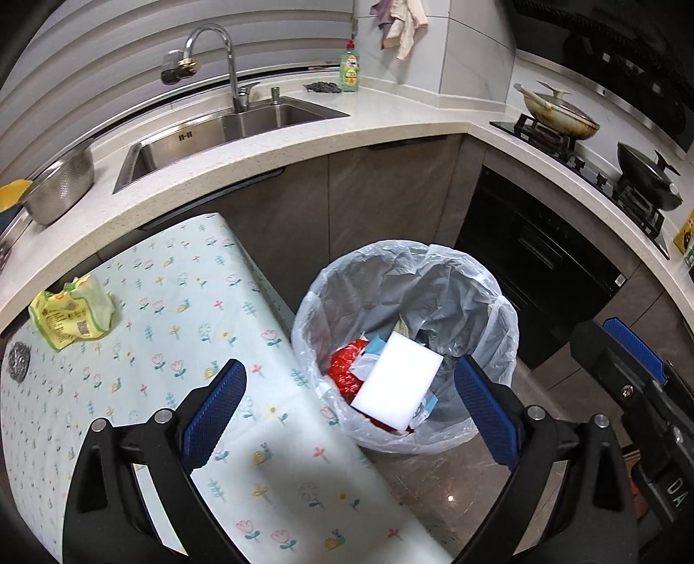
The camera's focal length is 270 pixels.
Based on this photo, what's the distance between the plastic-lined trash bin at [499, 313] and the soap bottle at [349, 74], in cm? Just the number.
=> 96.4
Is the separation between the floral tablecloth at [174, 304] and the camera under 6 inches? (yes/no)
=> No.
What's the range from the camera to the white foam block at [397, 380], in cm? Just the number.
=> 27.9
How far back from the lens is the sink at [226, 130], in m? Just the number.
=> 0.725
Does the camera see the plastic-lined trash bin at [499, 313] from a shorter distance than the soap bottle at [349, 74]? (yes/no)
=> Yes.
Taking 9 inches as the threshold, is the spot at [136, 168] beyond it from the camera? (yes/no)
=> Yes.
